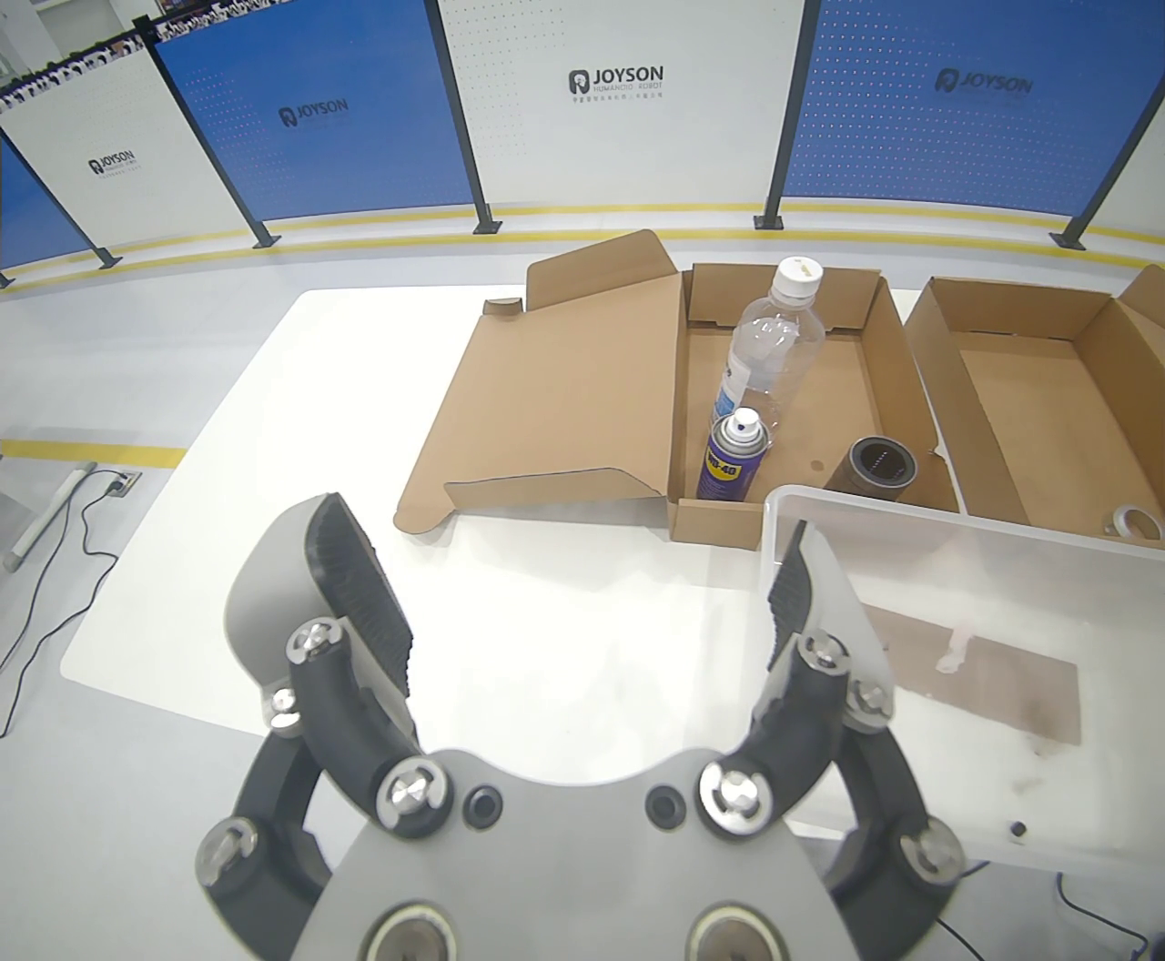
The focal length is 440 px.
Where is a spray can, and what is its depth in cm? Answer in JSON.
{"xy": [732, 457], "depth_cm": 32.2}
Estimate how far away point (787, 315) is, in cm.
30.1
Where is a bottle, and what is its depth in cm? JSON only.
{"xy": [770, 353], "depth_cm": 31.5}
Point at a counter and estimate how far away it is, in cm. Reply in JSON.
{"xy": [548, 618], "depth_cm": 36.9}
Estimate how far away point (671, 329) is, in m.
0.44
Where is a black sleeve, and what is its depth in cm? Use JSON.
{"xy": [877, 464], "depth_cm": 34.6}
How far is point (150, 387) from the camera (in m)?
1.96
